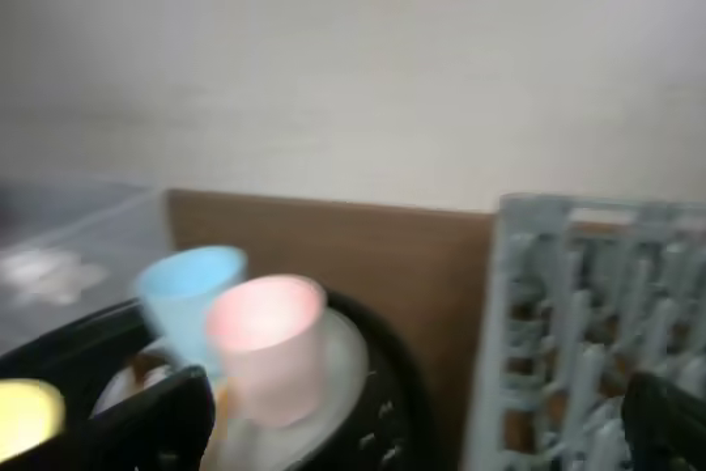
measured fingertip distance to the small light-blue cup near (182, 283):
12 in
the small pink cup near (266, 314) ahead of fingertips along the gripper's axis:
7 in
